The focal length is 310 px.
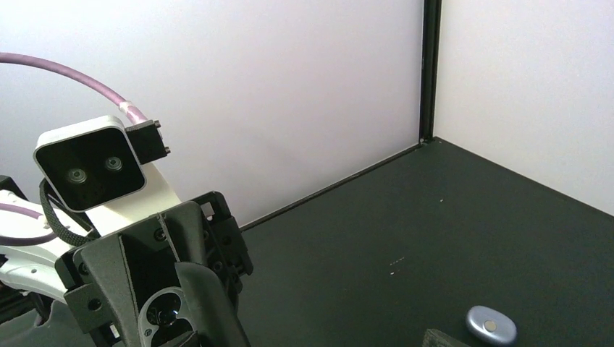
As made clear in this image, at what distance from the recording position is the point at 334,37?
2.242 feet

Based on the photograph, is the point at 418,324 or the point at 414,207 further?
the point at 414,207

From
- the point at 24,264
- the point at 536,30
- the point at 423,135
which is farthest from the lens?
the point at 423,135

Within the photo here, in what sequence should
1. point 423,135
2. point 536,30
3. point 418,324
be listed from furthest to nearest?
point 423,135
point 536,30
point 418,324

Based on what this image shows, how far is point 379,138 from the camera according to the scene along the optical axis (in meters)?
0.872

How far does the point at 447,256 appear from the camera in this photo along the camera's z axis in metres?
0.563

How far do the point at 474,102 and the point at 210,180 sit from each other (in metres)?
0.649

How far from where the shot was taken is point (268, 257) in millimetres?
635

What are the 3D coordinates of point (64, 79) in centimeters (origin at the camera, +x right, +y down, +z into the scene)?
(-38.6, -15.3, 49.9)

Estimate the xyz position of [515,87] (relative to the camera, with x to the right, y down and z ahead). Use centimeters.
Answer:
(44.6, -18.3, 65.3)

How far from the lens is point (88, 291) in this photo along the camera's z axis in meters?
0.174

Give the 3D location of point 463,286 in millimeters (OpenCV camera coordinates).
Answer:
(262, 184, 511)

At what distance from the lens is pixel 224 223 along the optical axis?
20.7cm

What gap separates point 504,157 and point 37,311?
3.484ft

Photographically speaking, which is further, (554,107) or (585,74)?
(554,107)

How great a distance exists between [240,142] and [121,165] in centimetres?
51.3

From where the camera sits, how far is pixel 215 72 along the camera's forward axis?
0.598 meters

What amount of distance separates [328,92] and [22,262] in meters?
0.615

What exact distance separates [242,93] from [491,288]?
0.569 m

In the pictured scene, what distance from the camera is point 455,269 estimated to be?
1.771 feet

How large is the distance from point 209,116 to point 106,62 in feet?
0.629

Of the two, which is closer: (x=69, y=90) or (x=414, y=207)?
(x=69, y=90)

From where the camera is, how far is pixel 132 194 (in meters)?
0.191
